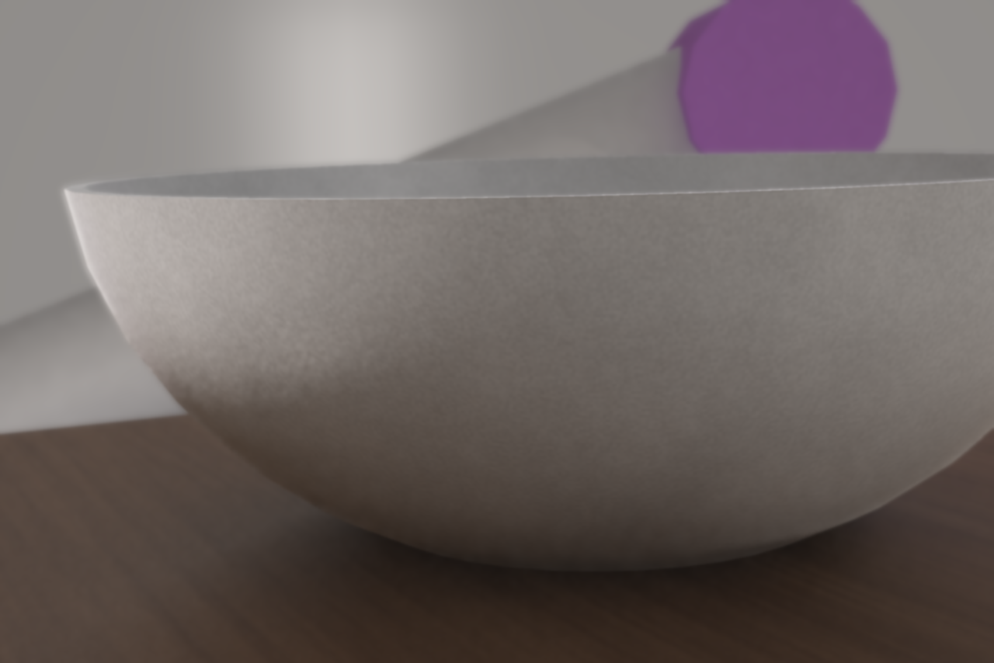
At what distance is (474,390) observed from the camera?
20.7 centimetres

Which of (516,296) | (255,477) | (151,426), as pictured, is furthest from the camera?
(151,426)

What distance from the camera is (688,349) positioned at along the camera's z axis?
20.1 centimetres

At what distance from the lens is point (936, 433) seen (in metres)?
0.229

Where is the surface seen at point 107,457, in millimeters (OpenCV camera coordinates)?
(-85, 28, 348)

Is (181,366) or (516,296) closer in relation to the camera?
(516,296)

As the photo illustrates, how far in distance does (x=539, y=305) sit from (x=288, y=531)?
101 millimetres

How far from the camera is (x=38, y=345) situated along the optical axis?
2.597ft

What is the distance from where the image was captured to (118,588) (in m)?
0.249

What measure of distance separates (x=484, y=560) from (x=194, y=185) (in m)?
0.112

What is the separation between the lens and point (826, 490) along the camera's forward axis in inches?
9.00

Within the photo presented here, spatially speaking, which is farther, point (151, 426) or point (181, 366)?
point (151, 426)

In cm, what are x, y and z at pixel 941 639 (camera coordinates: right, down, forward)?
(6.0, 4.2, 21.6)

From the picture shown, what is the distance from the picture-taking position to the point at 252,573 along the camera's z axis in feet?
0.839

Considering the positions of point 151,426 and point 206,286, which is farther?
point 151,426

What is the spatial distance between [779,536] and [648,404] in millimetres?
48

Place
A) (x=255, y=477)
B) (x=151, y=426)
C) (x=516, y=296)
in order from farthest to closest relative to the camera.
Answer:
(x=151, y=426), (x=255, y=477), (x=516, y=296)

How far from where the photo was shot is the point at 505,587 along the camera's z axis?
0.803 ft

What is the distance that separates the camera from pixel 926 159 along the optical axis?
0.332 meters

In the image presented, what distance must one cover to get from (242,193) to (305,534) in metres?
0.087

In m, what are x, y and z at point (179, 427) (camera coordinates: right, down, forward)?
(-0.076, 0.023, 0.381)

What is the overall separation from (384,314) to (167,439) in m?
0.176
